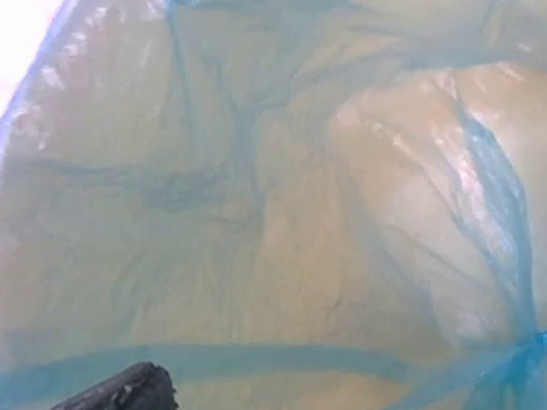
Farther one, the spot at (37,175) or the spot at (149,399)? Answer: the spot at (37,175)
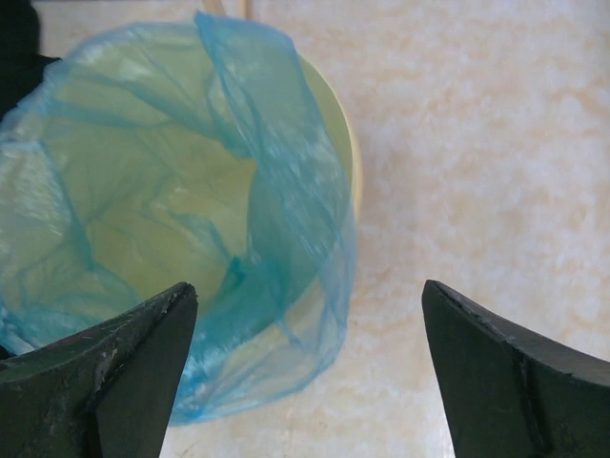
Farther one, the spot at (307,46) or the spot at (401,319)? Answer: the spot at (307,46)
